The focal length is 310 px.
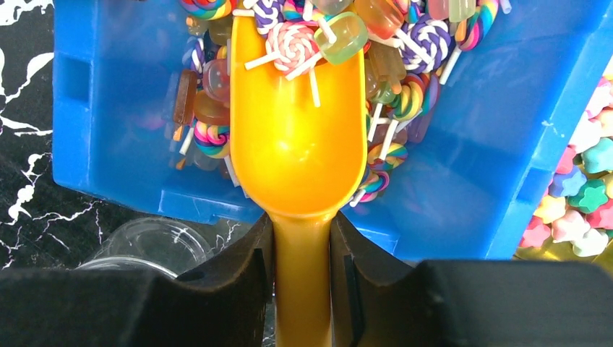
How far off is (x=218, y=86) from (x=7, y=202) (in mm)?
177

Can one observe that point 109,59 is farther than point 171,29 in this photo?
No

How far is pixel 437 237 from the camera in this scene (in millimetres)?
136

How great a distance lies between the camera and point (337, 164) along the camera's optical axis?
0.148m

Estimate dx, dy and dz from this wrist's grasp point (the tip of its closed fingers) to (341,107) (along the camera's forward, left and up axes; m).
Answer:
(0.002, -0.018, 0.052)

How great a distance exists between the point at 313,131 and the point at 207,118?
0.176ft

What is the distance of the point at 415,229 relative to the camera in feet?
0.511

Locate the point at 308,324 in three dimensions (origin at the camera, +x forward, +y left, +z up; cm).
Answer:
(12.1, 0.0, -5.7)

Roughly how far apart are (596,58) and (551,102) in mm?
16

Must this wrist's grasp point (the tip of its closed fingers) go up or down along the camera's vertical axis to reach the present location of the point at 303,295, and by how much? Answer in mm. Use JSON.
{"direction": "down", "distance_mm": 27}

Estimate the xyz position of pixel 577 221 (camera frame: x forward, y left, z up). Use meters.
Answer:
(0.218, -0.190, -0.031)

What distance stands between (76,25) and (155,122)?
53mm

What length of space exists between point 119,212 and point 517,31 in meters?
0.241

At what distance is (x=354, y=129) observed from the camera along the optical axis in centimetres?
14.5

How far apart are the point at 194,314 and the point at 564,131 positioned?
0.115 meters

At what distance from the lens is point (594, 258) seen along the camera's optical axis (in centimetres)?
24.0

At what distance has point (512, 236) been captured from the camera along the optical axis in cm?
10.7

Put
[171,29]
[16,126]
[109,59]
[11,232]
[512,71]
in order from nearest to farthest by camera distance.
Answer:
1. [109,59]
2. [512,71]
3. [171,29]
4. [16,126]
5. [11,232]

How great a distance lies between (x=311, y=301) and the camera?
121 mm

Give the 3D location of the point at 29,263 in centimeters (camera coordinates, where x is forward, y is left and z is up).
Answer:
(22.2, 19.8, -6.2)

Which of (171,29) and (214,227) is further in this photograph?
(214,227)

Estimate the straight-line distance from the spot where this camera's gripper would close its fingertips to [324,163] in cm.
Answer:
2.8

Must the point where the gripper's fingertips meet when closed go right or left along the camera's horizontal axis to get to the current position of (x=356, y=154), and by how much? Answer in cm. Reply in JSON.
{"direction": "right", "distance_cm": 2.4}

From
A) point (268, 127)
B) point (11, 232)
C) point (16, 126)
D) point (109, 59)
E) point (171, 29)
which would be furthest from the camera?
point (11, 232)

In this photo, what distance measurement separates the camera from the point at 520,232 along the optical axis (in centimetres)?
10.7

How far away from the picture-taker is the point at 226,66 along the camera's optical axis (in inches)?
5.89
